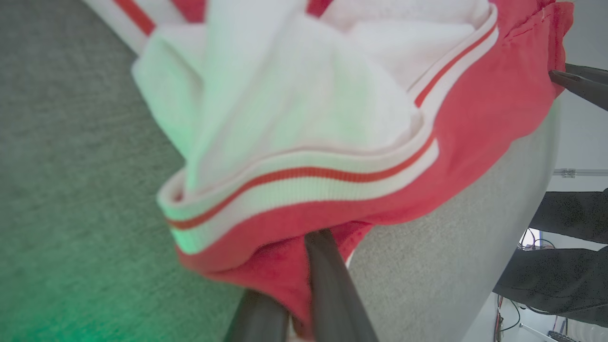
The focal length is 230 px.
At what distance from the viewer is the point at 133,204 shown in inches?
2.77

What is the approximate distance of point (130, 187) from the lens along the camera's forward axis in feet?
0.23

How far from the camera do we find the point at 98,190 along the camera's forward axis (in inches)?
2.55

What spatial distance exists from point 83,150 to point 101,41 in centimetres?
3.0

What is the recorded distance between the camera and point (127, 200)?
0.07 meters

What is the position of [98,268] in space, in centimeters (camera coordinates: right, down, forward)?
(-6.1, 3.1, 6.6)

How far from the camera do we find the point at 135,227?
0.233 feet

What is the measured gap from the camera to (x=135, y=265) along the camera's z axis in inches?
2.79

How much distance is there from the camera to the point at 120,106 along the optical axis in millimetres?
66

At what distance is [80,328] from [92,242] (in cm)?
2.5

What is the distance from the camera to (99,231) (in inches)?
2.59

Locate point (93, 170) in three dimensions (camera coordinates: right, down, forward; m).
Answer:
(-0.060, 0.002, 0.064)

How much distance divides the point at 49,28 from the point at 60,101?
0.061ft

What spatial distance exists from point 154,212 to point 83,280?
2.6 centimetres

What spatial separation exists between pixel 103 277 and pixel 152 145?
1.66 inches

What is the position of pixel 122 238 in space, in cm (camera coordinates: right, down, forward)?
(-5.6, 2.3, 6.9)

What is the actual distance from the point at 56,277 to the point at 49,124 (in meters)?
0.04

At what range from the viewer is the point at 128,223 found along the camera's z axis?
70mm
